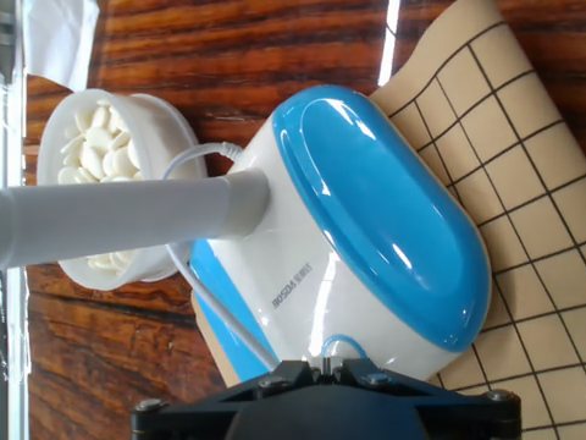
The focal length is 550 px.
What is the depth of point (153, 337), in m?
0.419
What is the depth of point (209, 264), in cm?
32.1
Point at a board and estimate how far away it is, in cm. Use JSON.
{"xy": [549, 220], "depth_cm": 21.8}
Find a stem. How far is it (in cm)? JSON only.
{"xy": [98, 220], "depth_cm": 22.2}
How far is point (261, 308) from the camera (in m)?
0.293
